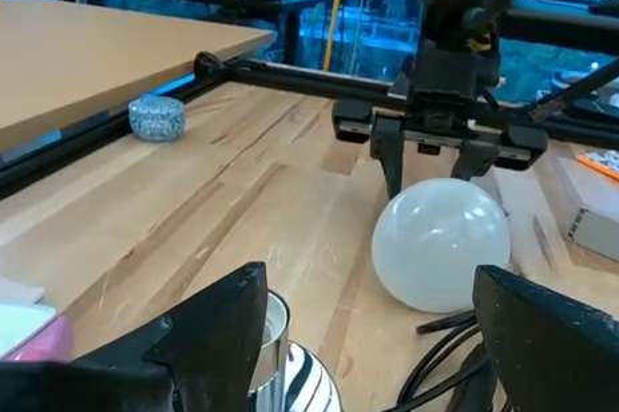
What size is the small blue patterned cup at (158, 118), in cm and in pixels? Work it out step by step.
Physical size ~ 6.1 cm
Opposite edges: (130, 118), (183, 118)
Size in the image = 183 - 130 = 53 px
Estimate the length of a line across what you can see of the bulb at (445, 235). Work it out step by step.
Physical size ~ 9.3 cm
Opposite edges: (397, 297), (481, 190)
Size in the image = sqrt((481 - 397)**2 + (297 - 190)**2) = 136 px
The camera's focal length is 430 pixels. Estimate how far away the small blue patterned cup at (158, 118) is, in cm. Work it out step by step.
Depth = focal length * physical size / size in the image = 430 * 6.1 / 53 = 49.5 cm
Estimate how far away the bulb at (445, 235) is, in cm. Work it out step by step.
Depth = focal length * physical size / size in the image = 430 * 9.3 / 136 = 29.4 cm
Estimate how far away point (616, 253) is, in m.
0.393
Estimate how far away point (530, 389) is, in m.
0.082
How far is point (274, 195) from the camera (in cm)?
43.7
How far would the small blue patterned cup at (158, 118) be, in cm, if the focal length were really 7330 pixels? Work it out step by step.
Depth = focal length * physical size / size in the image = 7330 * 6.1 / 53 = 843.6 cm
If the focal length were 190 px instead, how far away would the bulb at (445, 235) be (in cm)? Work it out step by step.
Depth = focal length * physical size / size in the image = 190 * 9.3 / 136 = 13.0 cm
